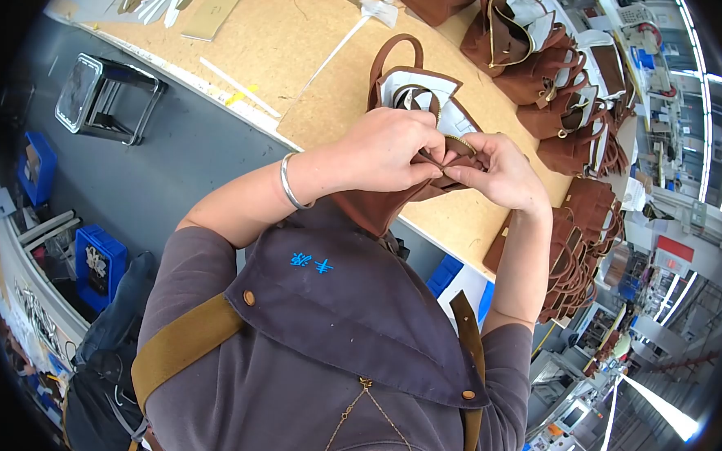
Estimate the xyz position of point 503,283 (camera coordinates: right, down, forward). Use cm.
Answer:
(18.6, 7.8, 28.6)

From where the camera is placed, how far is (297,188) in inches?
8.76

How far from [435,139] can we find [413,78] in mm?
169

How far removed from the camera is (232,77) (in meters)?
0.39

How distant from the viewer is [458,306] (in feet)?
1.08

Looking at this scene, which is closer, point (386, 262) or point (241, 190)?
point (241, 190)

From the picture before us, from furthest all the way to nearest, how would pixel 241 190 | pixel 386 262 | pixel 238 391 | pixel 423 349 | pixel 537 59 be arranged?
pixel 537 59 → pixel 386 262 → pixel 241 190 → pixel 423 349 → pixel 238 391

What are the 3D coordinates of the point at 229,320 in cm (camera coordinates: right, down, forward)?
(-9.3, 6.7, 15.1)

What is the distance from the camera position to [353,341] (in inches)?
6.95

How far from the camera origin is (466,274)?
130.1 centimetres

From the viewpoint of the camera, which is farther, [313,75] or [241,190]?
[313,75]

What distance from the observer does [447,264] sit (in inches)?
58.47

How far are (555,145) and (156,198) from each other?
5.477 feet

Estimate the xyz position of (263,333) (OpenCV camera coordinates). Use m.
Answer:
(-0.066, 0.074, 0.151)

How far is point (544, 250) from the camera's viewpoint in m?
0.23

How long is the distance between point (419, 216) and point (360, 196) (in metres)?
0.27

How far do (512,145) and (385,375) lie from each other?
0.24 m

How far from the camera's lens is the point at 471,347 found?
250 millimetres

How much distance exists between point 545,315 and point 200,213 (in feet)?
3.08

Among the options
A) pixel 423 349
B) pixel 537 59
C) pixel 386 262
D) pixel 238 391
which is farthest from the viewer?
pixel 537 59

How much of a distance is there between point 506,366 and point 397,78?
39.8 centimetres

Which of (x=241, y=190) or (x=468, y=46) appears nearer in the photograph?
(x=241, y=190)

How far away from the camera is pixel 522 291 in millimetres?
257
